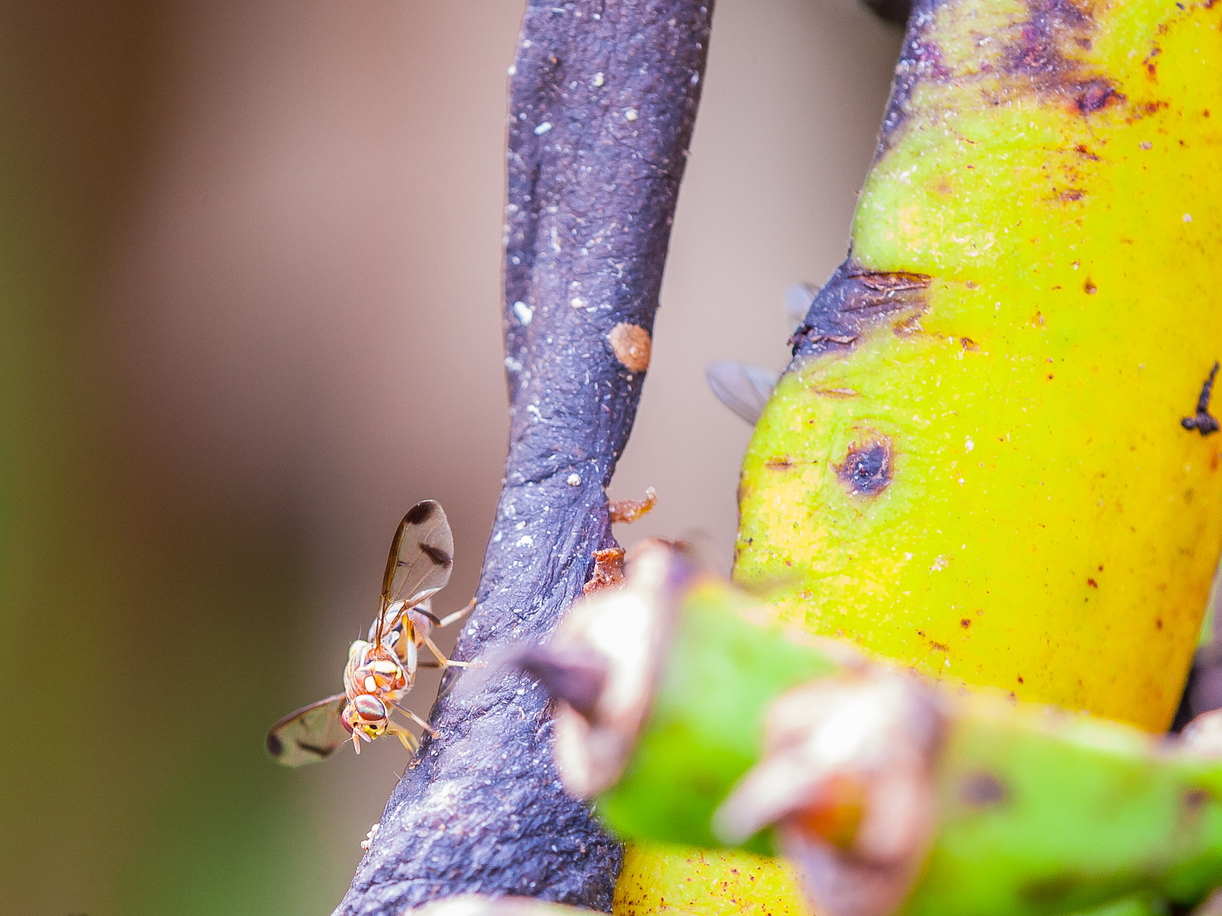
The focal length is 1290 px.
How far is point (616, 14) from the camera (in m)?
0.042
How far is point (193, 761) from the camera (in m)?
0.068
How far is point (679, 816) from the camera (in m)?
0.021
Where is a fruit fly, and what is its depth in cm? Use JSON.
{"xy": [381, 649], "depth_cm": 5.6}
